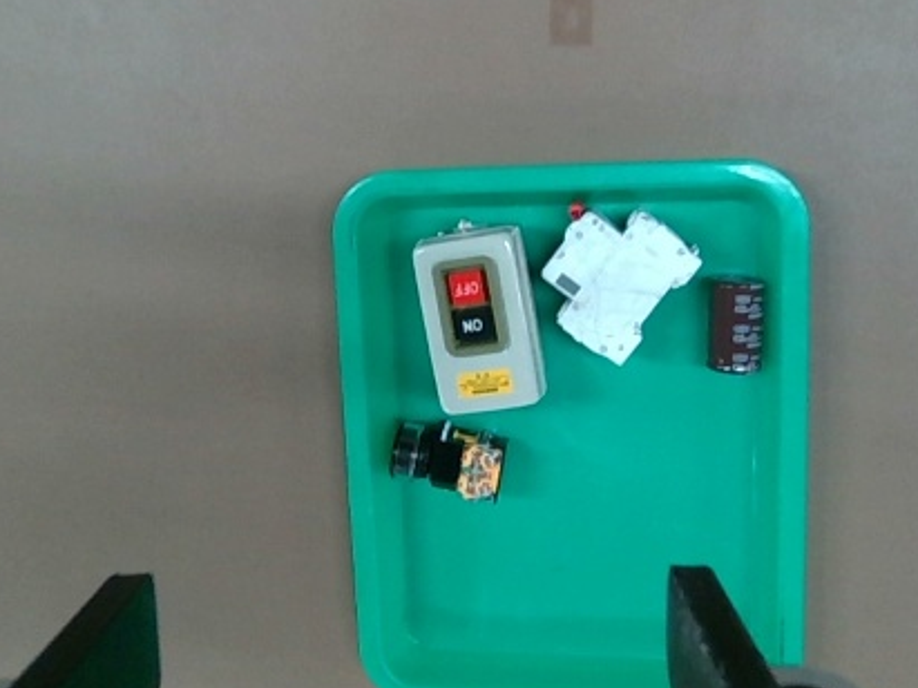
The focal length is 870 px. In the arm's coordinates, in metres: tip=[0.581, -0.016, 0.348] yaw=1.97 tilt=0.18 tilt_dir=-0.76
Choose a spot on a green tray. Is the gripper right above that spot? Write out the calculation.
Green tray: pixel (731, 452)
Spot straight below the gripper: (552, 279)
Error right in the image ≈ 0.102 m
Error up in the image ≈ -0.106 m
Image right, in the arm's axes = (cos(yaw), sin(yaw)) = (cos(1.97), sin(1.97)) = (-0.389, 0.921)
Image up, in the arm's axes = (-sin(yaw), cos(yaw)) = (-0.921, -0.389)
Move = error right × image right + error up × image up = 0.102 × (-0.389, 0.921) + (-0.106) × (-0.921, -0.389) = (0.058, 0.135) m
Target = tip + move = (0.581, -0.016) + (0.058, 0.135) = (0.639, 0.119) m
Distance to move = √(0.058² + 0.135²) = 0.147 m
Lined up (within 0.02 m)? 0.147 ≥ 0.02, so no
